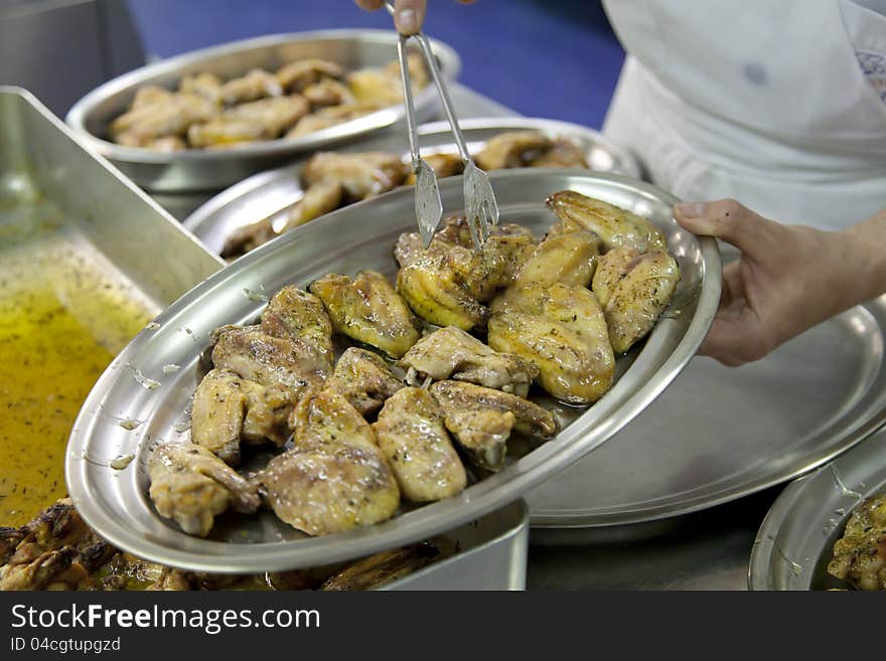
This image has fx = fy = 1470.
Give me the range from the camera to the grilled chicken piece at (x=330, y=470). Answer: ~869mm.
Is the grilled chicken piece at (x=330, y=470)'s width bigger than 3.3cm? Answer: Yes.
